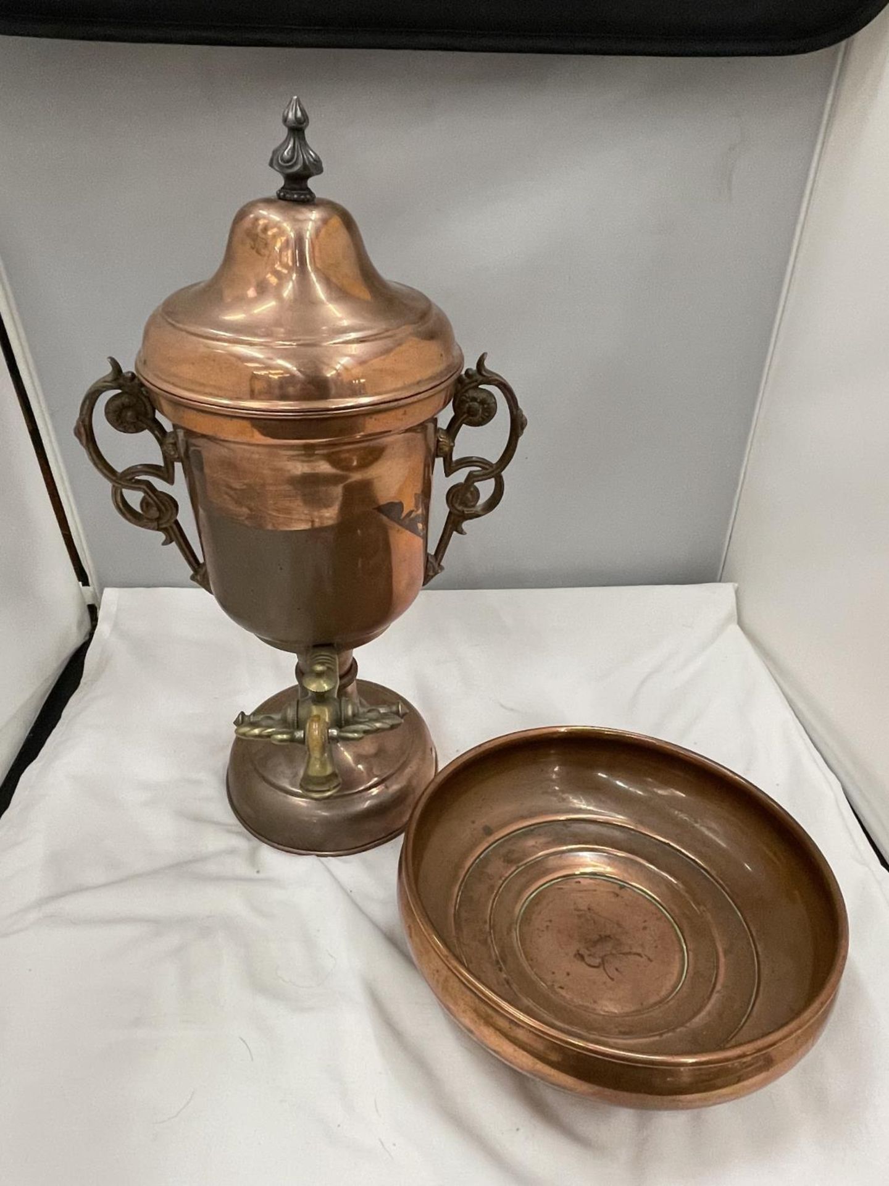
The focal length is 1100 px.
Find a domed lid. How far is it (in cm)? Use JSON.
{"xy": [296, 312], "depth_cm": 57.5}
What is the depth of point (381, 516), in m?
0.632
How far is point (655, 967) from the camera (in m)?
0.646
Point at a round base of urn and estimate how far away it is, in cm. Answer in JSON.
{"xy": [359, 789], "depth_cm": 73.3}
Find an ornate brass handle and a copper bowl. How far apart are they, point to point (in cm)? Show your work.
Ornate brass handle: pixel (480, 469), depth ≈ 73.1 cm
Copper bowl: pixel (622, 916), depth ≈ 67.5 cm
Offset across the image ≈ 29.4 cm
Depth offset = 73.1 - 67.5 = 5.6 cm
Distance = √(offset across the image² + depth offset²) = √(29.4² + 5.6²) = 29.9 cm
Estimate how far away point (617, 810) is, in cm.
73.9
